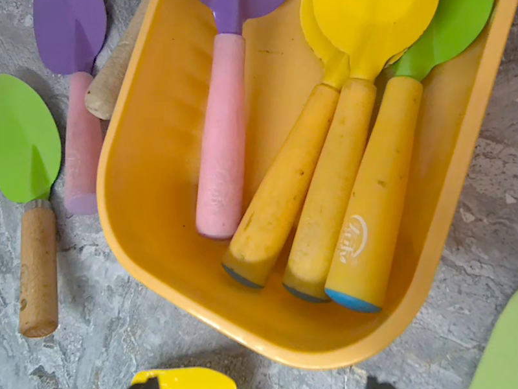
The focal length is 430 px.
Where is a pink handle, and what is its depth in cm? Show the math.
Location: (221, 166)
Opposite edges: (216, 238), (232, 34)
Span in pixels = √((232 − 216)² + (238 − 34)²) = 205 px
Real span ≈ 10.4 cm
Distance = focal length × real span ÷ span in pixels = 430 × 10.4 ÷ 205 = 21.8 cm
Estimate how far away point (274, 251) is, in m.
0.217
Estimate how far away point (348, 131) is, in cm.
21.3
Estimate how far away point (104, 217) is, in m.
0.216
